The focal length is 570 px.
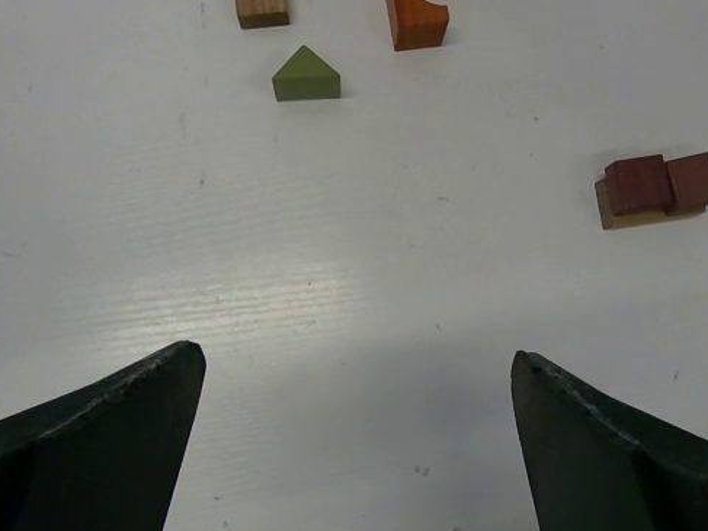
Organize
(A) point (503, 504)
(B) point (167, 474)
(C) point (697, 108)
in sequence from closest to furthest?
(B) point (167, 474) → (A) point (503, 504) → (C) point (697, 108)

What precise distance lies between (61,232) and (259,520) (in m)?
0.201

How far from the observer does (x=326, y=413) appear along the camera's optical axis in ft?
1.075

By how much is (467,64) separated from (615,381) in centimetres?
21.4

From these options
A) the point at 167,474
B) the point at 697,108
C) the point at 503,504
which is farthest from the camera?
the point at 697,108

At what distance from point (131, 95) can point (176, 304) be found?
0.419ft

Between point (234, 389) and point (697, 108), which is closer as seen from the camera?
point (234, 389)

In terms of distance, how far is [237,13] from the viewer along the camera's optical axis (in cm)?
34.2

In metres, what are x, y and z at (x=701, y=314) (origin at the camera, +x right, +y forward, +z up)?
(0.214, 0.340, -0.030)

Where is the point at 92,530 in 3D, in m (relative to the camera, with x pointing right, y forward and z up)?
(-0.044, 0.095, -0.045)

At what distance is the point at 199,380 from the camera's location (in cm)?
15.4

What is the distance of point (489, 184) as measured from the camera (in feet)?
1.138

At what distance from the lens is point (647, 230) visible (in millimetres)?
345

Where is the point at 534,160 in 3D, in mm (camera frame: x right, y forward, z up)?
(111, 349, 64)

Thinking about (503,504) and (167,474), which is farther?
(503,504)

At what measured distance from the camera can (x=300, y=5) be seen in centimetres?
35.8

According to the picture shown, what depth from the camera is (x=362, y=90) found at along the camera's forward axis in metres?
0.352

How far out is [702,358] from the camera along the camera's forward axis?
337 millimetres

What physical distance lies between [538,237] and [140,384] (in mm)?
279

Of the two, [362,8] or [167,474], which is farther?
[362,8]

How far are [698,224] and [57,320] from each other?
15.31 inches

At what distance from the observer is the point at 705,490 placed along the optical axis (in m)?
0.059

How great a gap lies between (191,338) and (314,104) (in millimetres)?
157
